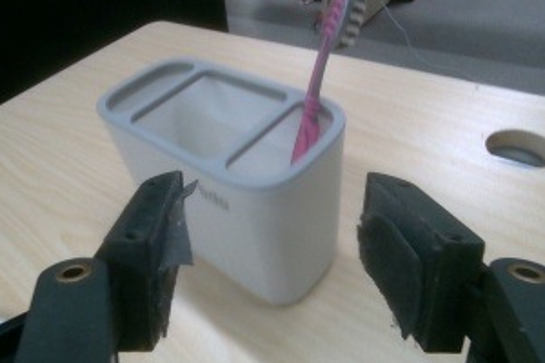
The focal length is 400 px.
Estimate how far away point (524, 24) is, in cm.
165.9
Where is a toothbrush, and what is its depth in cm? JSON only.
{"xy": [320, 73], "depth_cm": 20.4}
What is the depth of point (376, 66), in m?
0.445
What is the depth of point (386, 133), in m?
0.358
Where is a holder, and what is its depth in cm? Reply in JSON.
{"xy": [235, 182], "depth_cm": 17.6}
